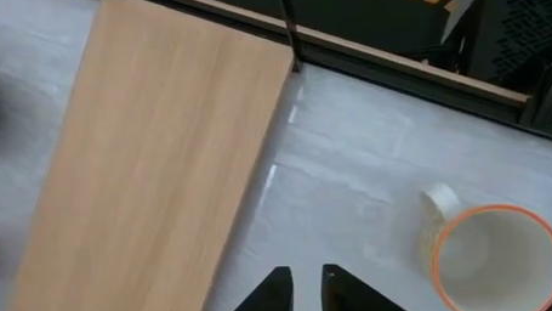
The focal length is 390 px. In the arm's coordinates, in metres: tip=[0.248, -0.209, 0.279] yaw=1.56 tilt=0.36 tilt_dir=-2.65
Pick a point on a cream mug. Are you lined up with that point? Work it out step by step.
Cream mug: at (498, 265)
Spot straight below the gripper: (329, 221)
Gap right in the image ≈ 0.144 m
Gap up in the image ≈ -0.034 m
Image right, in the arm's axes = (cos(yaw), sin(yaw)) = (cos(1.56), sin(1.56)) = (0.011, 1.000)
Image up, in the arm's axes = (-sin(yaw), cos(yaw)) = (-1.000, 0.011)
Move = gap right · image right + gap up · image up = 0.144 · (0.011, 1.000) + (-0.034) · (-1.000, 0.011) = (0.036, 0.144) m
Target = tip + move = (0.248, -0.209) + (0.036, 0.144) = (0.284, -0.065) m
Length of the move = √(0.036² + 0.144²) = 0.148 m
Lined up (within 0.02 m)? 0.148 ≥ 0.02, so no
